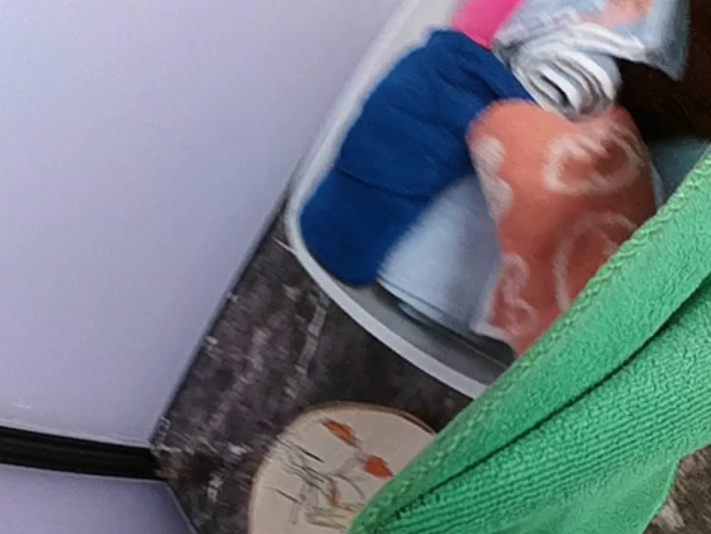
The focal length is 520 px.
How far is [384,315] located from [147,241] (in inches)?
10.83

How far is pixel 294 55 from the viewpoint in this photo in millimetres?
479

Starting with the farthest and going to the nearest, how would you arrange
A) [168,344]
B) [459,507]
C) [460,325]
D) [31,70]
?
[168,344] → [31,70] → [460,325] → [459,507]

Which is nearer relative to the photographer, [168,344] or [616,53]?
[616,53]

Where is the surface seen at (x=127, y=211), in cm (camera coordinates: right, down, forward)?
(-20.9, -5.3, 44.5)

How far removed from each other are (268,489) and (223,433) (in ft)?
0.335

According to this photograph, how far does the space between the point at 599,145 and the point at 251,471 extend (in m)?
0.377

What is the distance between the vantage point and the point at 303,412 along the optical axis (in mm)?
415

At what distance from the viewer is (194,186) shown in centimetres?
47.7

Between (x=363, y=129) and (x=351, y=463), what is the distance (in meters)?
0.231

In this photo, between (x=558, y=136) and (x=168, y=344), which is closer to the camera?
(x=558, y=136)

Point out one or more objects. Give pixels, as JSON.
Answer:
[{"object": "green towel", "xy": [667, 378]}]

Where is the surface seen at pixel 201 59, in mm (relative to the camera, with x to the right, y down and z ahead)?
(-136, -186, 426)

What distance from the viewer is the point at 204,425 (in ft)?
1.594

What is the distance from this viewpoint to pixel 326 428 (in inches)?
14.64

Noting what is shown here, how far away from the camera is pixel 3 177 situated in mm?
359

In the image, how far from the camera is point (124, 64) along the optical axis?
386mm

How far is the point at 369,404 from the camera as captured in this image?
37.7 centimetres
